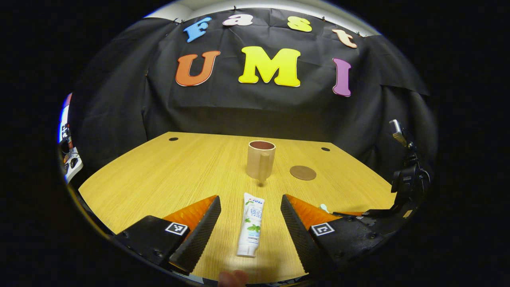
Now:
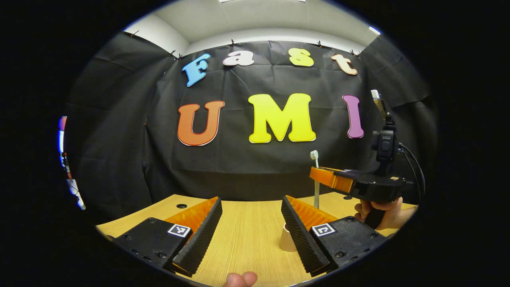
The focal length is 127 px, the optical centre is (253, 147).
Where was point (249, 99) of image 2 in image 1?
[242, 49]
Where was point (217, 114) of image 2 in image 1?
[212, 61]
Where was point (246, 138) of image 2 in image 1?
[236, 79]
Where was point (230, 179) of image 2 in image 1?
[218, 114]
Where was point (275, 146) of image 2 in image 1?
[262, 87]
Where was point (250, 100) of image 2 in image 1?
[243, 50]
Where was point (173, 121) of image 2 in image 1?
[172, 69]
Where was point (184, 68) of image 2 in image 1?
[185, 29]
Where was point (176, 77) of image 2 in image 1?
[177, 37]
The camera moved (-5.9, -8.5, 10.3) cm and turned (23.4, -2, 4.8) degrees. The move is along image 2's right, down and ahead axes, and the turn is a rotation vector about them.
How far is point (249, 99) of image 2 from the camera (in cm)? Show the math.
Match in image 1: (242, 49)
Lens distortion: too large to triangulate
Depth by eye ~ 62.6 cm
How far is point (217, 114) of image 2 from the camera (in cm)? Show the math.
Match in image 1: (212, 61)
Lens distortion: too large to triangulate
Depth by eye ~ 62.6 cm
